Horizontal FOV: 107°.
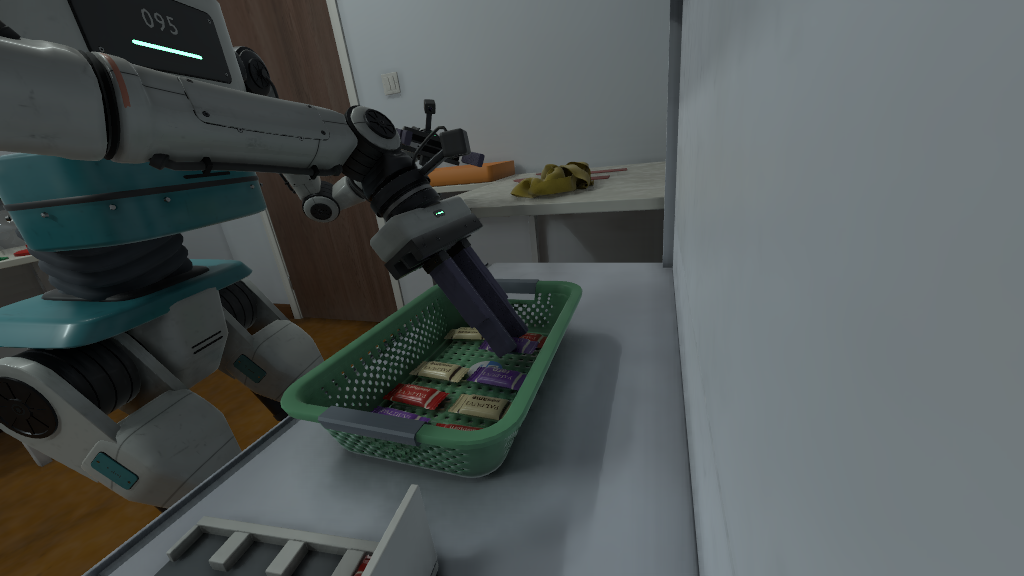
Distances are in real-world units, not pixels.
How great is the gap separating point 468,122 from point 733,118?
1713 millimetres

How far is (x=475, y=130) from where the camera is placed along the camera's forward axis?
1706 mm

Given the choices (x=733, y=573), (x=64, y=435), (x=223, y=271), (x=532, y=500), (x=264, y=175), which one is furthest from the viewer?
(x=264, y=175)

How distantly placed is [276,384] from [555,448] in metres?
0.71

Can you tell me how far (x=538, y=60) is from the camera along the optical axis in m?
1.52

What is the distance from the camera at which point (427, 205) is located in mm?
396

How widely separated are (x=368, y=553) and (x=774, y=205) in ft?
0.92

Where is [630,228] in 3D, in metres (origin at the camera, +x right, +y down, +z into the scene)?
(0.504, -0.253, 1.634)

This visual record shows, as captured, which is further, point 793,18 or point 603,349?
point 603,349

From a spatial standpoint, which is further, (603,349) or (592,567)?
(603,349)

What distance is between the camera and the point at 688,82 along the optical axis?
1.332ft

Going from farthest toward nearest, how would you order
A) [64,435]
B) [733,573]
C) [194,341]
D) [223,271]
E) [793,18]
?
[223,271], [194,341], [64,435], [733,573], [793,18]

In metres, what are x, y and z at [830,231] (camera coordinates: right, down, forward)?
(0.053, -0.009, 0.064)

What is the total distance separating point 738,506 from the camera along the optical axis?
0.13m

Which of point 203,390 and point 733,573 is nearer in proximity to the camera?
point 733,573

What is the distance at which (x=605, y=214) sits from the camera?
1648 millimetres

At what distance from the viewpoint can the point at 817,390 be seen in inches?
2.65

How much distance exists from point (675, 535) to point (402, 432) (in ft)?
0.61

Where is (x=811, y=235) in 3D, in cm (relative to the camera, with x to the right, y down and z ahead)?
(5.6, -1.0, 7.2)

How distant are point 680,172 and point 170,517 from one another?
2.093 feet

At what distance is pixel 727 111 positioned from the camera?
0.540ft

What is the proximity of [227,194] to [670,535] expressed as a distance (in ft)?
2.36

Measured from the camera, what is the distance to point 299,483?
1.035 ft
